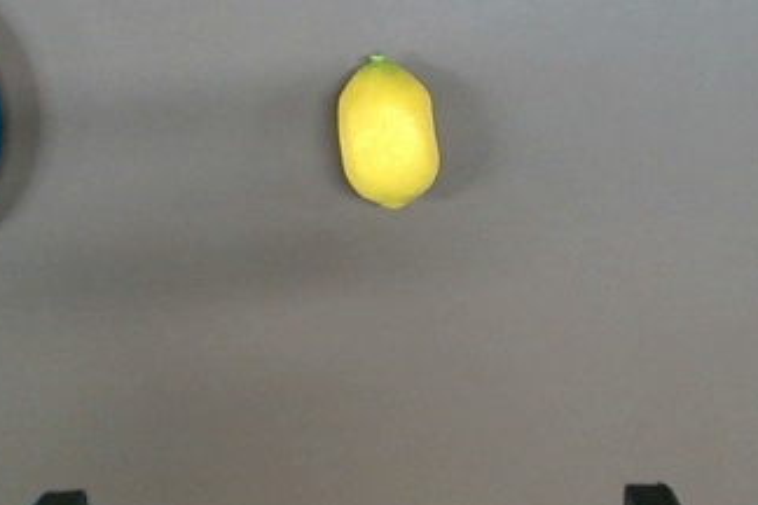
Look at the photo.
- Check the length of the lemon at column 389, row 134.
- 0.095 m
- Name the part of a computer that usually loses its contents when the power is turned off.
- RAM (main memory)
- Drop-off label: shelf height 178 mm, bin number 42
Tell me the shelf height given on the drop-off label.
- The shelf height is 178 mm.
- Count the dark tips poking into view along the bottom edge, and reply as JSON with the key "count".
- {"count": 2}
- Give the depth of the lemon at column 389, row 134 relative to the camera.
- 0.523 m
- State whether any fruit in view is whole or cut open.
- The fruit is whole.
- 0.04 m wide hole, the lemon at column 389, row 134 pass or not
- No
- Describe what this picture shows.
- A yellow lemon with a green tip lies on a plain grey surface, with dark gripper tips at the bottom edge and a sliver of something blue at the left edge.
